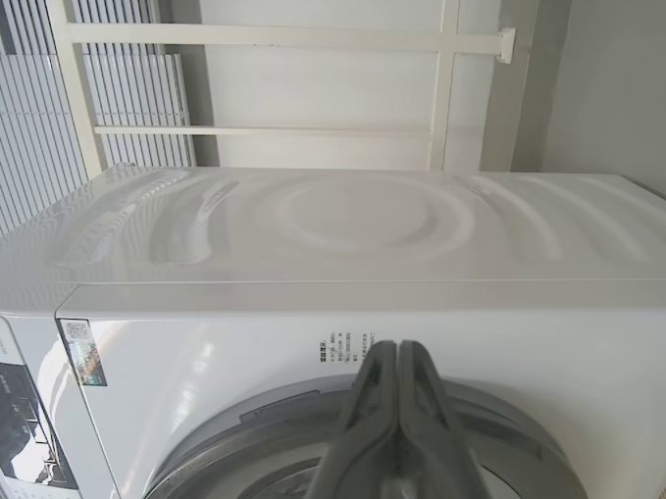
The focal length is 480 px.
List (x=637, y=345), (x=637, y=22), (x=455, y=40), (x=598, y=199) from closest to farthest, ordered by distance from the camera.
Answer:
(x=637, y=345) < (x=598, y=199) < (x=637, y=22) < (x=455, y=40)

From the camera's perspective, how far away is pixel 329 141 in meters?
1.168

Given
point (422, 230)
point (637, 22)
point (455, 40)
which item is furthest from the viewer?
point (455, 40)

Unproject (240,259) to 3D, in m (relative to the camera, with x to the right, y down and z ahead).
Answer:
(-0.085, 0.009, 0.450)

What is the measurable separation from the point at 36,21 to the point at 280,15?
53.5 centimetres

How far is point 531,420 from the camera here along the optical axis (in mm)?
388

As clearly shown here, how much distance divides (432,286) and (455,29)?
819mm

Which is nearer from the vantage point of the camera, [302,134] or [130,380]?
[130,380]

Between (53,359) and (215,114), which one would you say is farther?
(215,114)

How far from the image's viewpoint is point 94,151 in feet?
3.507

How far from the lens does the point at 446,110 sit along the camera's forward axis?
1065 millimetres

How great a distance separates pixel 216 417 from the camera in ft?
1.358

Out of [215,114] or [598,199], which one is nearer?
[598,199]

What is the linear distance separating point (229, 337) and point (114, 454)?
171 mm

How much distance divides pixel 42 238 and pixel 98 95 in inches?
29.43

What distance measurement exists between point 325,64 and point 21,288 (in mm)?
852

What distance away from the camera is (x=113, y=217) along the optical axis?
55.2cm

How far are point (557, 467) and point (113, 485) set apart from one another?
1.331 feet

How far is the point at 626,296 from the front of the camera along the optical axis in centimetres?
37.9

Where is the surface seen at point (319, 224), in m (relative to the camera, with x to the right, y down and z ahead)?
(-0.016, -0.026, 0.521)

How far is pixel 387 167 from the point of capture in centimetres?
117.9

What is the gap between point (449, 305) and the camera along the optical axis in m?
0.377

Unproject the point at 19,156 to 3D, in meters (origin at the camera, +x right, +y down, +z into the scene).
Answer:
(-0.761, -0.225, 1.233)
